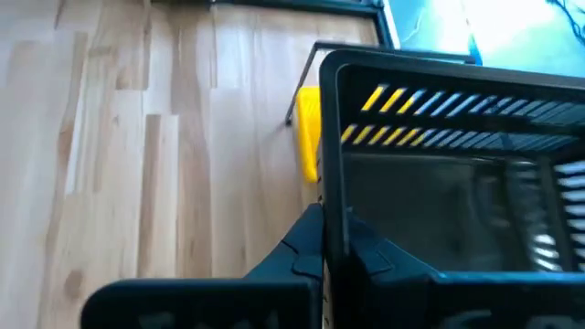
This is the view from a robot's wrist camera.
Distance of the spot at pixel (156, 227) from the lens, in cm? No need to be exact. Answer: Around 38cm
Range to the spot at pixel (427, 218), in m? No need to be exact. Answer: Around 0.17m
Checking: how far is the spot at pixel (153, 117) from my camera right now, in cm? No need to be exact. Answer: Around 42cm
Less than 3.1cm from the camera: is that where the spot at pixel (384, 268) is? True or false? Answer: False
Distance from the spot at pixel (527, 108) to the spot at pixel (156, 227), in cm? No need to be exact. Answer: Around 39cm
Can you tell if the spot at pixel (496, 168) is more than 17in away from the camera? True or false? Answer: False
